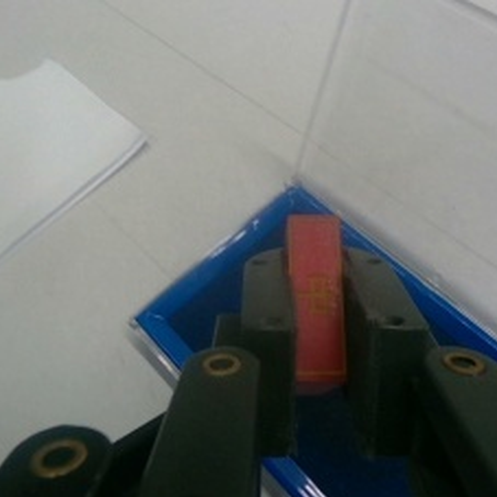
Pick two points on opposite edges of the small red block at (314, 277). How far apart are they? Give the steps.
Physical size: about 3.8 cm
Opposite edges: (312, 214), (318, 390)
Apparent size = sqrt((318 - 312)^2 + (390 - 214)^2) = 176 px
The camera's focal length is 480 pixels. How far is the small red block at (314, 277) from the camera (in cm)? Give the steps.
Depth = focal length * physical size / apparent size = 480 * 3.8 / 176 = 10.4 cm
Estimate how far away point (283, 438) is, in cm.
7.9
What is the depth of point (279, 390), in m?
0.08
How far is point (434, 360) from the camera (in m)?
0.07
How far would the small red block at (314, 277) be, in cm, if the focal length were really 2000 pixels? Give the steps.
Depth = focal length * physical size / apparent size = 2000 * 3.8 / 176 = 43.2 cm
